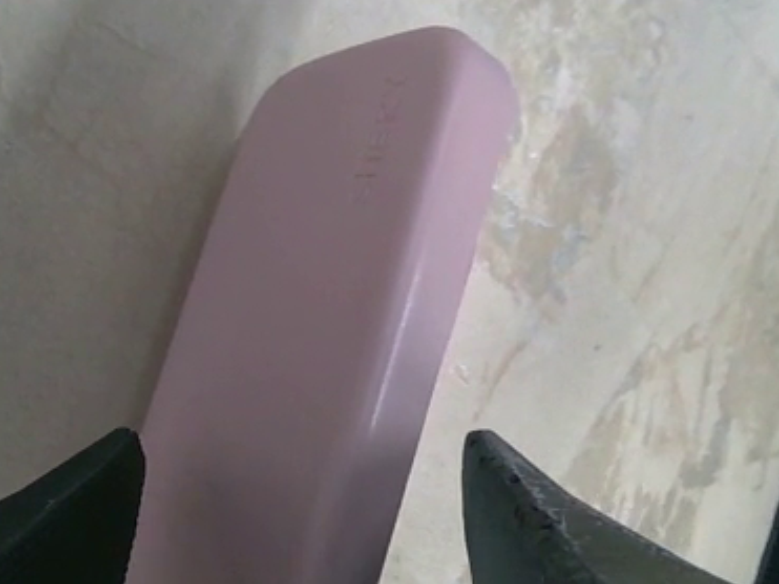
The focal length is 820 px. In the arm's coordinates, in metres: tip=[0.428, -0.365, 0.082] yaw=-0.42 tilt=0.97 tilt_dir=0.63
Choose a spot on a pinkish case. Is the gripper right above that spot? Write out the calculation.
Pinkish case: pixel (292, 391)
Spot straight below the gripper: (303, 451)
Offset right in the image ~ -0.008 m
Offset up in the image ~ 0.012 m
Image right, in the arm's axes = (cos(yaw), sin(yaw)) = (cos(-0.42), sin(-0.42)) = (0.913, -0.408)
Image up, in the arm's axes = (-sin(yaw), cos(yaw)) = (0.408, 0.913)
Move = offset right * image right + offset up * image up = -0.008 * (0.913, -0.408) + 0.012 * (0.408, 0.913) = (-0.002, 0.014) m
Goal = tip + move = (0.428, -0.365) + (-0.002, 0.014) = (0.426, -0.351) m
Distance to move = sqrt((-0.002)**2 + 0.014**2) = 0.014 m
Lined up (within 0.02 m)? 0.014 < 0.02, so yes
